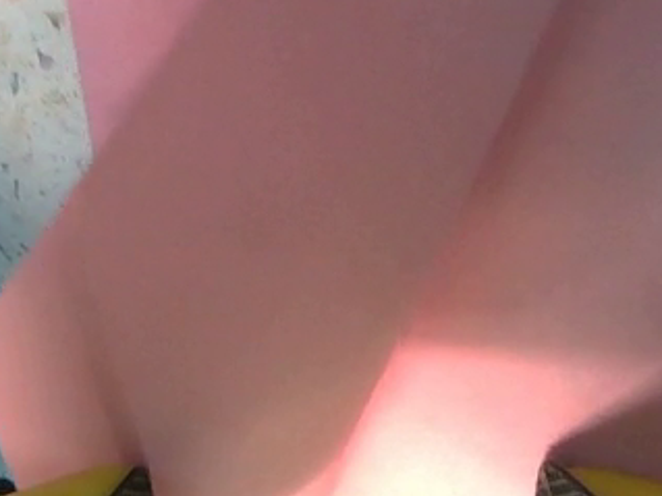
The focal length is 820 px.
distance the paper at [397, 113] to the point at [270, 223]:
2.1 centimetres
the paper at [397, 113] distance from lens:
8.2 centimetres
the point at [455, 266] distance from the point at [158, 486]:
4.6 centimetres
